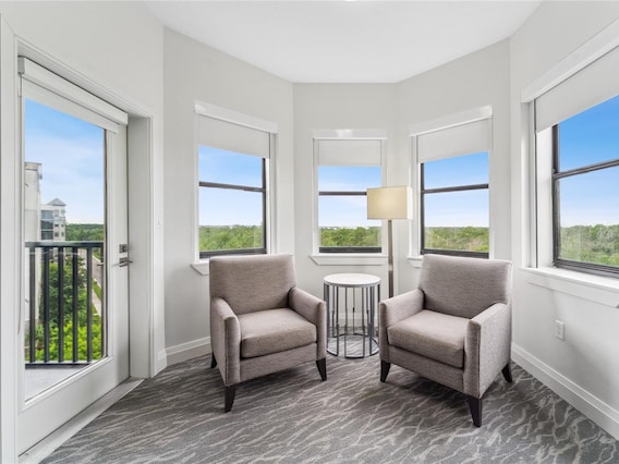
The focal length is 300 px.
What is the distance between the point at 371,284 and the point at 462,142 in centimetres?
170

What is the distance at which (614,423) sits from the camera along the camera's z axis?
5.07 ft

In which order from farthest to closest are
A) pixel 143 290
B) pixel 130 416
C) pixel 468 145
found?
pixel 468 145 → pixel 143 290 → pixel 130 416

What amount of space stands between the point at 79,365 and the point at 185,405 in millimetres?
723

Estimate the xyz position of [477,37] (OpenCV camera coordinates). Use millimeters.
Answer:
(1463, -1684, 2519)

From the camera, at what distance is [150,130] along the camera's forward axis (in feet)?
7.65

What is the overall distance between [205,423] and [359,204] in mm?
2534

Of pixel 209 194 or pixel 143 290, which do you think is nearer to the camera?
pixel 143 290

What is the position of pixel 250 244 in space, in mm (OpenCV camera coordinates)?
(-632, 137, 3258)

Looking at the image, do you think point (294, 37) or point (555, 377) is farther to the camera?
point (294, 37)

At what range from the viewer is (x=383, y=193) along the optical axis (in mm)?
2754

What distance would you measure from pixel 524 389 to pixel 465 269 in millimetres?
893

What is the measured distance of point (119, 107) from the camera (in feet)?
7.02

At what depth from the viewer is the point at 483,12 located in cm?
222

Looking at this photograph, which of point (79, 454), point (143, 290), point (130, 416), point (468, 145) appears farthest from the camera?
point (468, 145)

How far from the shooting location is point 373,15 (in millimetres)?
2301

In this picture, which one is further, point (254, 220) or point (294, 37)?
point (254, 220)

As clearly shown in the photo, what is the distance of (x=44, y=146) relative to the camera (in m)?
1.74

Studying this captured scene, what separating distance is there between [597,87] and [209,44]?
2.94m

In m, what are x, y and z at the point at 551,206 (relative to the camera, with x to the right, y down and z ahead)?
(1.93, -0.20, 2.28)

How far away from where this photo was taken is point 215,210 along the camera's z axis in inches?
119

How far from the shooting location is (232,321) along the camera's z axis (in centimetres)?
187

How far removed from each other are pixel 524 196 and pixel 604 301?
3.33 ft
